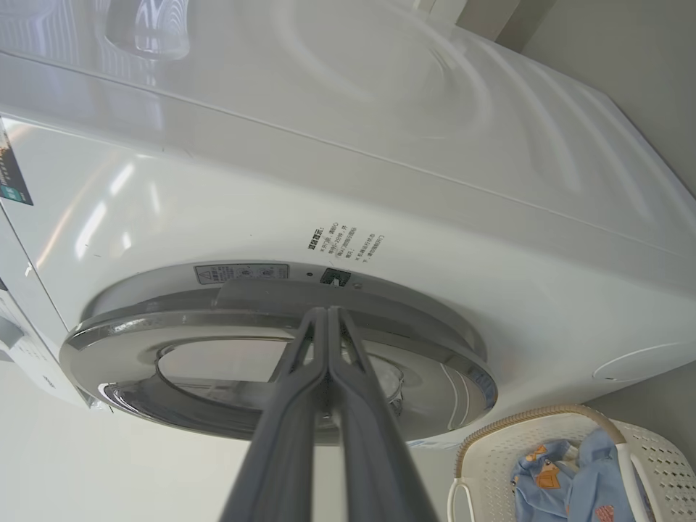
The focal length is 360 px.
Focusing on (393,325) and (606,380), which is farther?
(606,380)

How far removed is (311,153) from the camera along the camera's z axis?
25.7 centimetres

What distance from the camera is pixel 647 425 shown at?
47.1cm

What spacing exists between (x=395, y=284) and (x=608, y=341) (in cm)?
23.2

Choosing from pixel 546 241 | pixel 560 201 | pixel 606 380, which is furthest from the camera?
pixel 606 380

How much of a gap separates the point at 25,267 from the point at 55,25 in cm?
19.1

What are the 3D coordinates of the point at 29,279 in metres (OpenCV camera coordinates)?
(-0.279, 0.016, 0.285)

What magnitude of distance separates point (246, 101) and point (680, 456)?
592mm

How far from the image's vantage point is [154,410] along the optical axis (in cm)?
47.5

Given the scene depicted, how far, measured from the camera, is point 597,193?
0.379 meters

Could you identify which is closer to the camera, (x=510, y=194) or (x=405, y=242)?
(x=405, y=242)

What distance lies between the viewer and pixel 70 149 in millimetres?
198

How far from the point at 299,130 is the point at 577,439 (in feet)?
1.839

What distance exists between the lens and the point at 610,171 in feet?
1.407

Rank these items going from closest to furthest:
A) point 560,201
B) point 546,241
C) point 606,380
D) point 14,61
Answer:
point 14,61 < point 546,241 < point 560,201 < point 606,380

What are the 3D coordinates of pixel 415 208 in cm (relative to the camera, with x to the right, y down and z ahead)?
(4.7, -3.7, 26.1)

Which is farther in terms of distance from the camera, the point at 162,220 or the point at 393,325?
the point at 393,325

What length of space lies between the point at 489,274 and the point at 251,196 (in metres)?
0.188

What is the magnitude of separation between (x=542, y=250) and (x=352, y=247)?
14.7 cm

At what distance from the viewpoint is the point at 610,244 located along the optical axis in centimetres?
33.0

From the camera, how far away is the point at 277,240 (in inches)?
10.07

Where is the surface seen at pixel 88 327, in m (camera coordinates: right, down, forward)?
(-0.217, 0.056, 0.280)

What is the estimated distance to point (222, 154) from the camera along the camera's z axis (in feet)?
0.741
